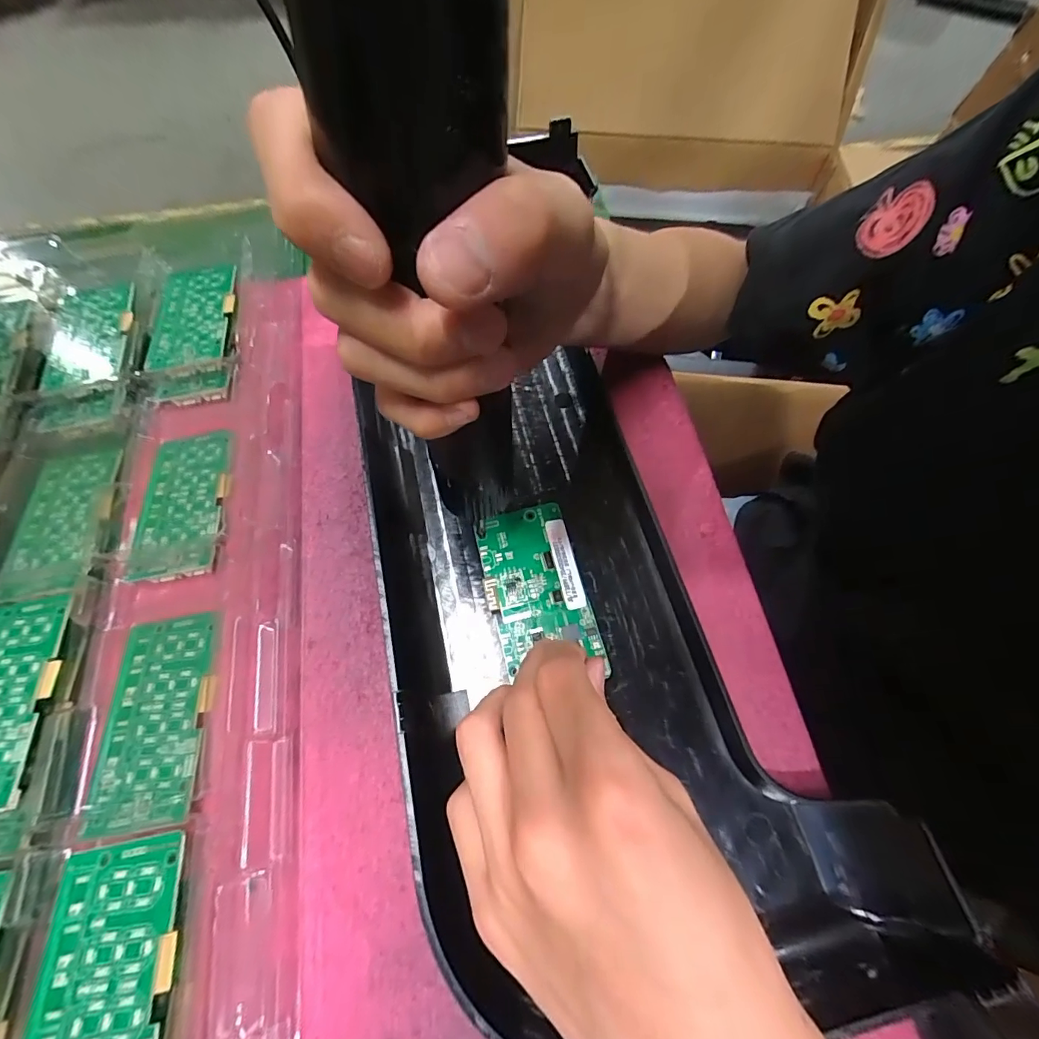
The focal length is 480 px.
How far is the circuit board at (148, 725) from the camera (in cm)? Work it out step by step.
Endpoints: (187, 616), (128, 834)
True span ≈ 10.7 cm
Apparent span = √((187 − 128)² + (834 − 616)²) = 226 px
Depth = focal length × true span / apparent span = 480 × 10.7 / 226 = 22.7 cm
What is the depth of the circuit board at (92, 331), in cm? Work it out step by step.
Endpoints: (131, 283), (40, 392)
True span ≈ 9.4 cm
Apparent span = √((131 − 40)² + (392 − 283)²) = 142 px
Depth = focal length × true span / apparent span = 480 × 9.4 / 142 = 31.8 cm
